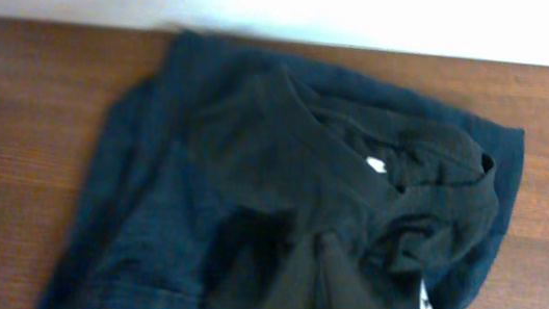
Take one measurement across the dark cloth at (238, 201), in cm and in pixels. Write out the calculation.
Real size ~ 31.0 cm
Edges: (91, 166), (491, 262)
Apparent size = sqrt((491 - 91)**2 + (262 - 166)**2) = 411 px
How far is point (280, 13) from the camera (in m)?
0.272
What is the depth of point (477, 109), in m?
0.291
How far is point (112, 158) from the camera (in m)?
0.266
